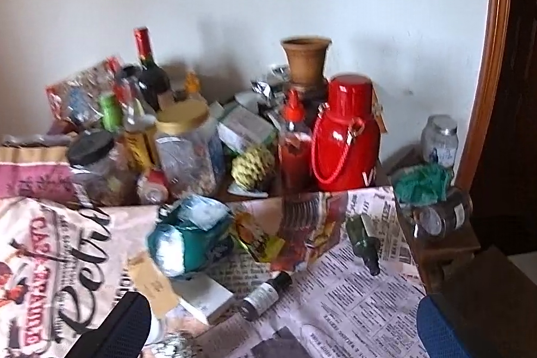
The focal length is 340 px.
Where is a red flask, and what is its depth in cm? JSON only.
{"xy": [346, 139], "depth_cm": 46.0}
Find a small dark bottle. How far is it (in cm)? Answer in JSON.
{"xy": [358, 225], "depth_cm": 46.0}
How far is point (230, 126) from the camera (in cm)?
60.6
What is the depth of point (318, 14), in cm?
65.0
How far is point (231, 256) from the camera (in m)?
0.47
